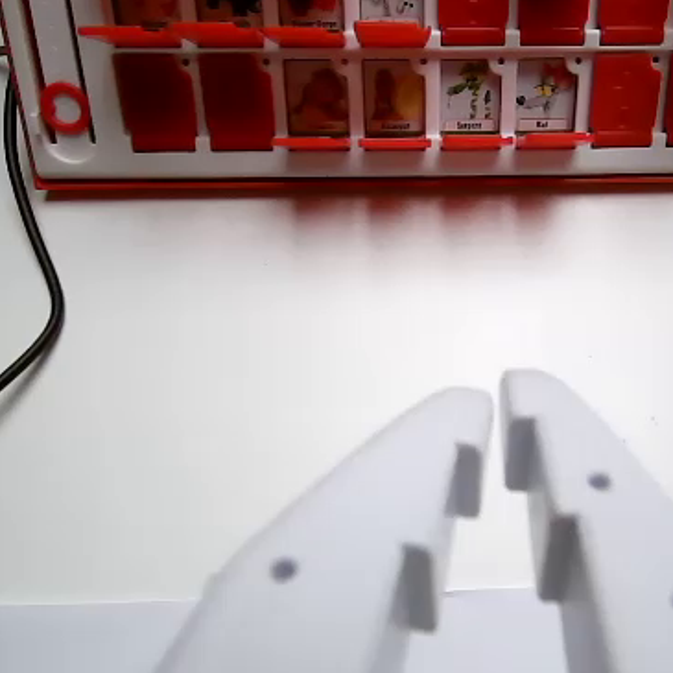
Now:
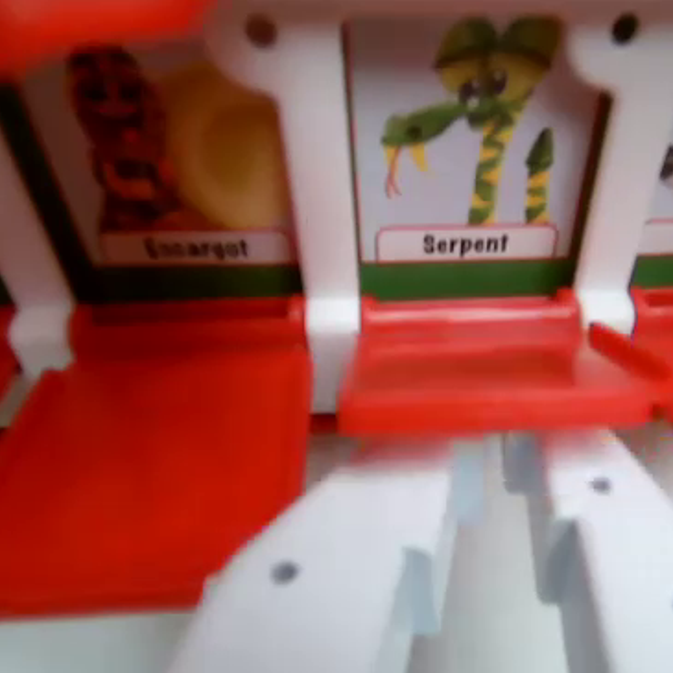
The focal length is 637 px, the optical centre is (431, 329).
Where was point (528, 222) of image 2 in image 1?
[486, 118]
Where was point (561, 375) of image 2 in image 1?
[495, 144]
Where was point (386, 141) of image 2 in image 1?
[448, 93]
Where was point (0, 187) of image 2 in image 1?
[359, 99]
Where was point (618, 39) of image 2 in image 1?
[501, 64]
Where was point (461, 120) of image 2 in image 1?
[467, 88]
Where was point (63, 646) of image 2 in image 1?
[342, 252]
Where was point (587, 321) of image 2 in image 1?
[503, 140]
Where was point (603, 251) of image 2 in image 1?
[506, 121]
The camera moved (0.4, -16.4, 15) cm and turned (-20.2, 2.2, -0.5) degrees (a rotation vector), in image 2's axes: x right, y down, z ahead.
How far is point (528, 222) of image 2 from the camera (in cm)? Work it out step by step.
Same point in image 1: (486, 118)
Lens distortion: small
Without the rotation = (486, 118) rotated by (20.2, -2.2, 0.5) degrees = (474, -176)
Disparity in y = -176 - 222 = -398 px
Pixels from centre = -176 - 329 = -505 px
Depth = (focal length × move down - pixels from centre × move ahead) / disparity = (637 × (-16.4) - (-505) × 15) / (-398) = (-10446.8 - (-7575)) / (-398) = -2871.8 / (-398) = 7.2 cm
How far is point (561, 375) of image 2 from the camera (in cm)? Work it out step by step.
Same point in image 1: (495, 144)
Lens distortion: small
Without the rotation = (495, 144) rotated by (20.2, -2.2, 0.5) degrees = (483, -139)
Disparity in y = -139 - 375 = -514 px
Pixels from centre = -139 - 329 = -468 px
Depth = (focal length × move down - pixels from centre × move ahead) / disparity = (637 × (-16.4) - (-468) × 15) / (-514) = (-10446.8 - (-7020)) / (-514) = -3426.8 / (-514) = 6.7 cm
